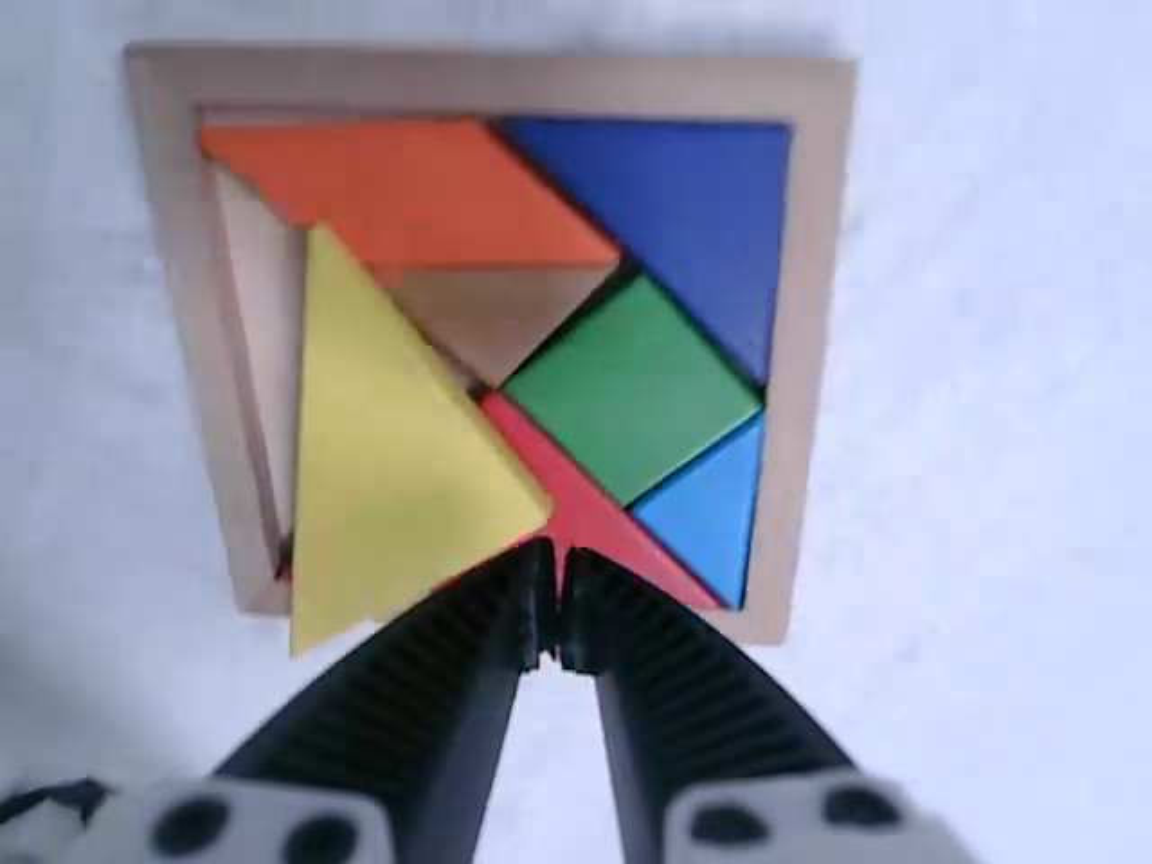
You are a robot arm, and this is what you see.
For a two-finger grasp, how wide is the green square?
3.5 centimeters.

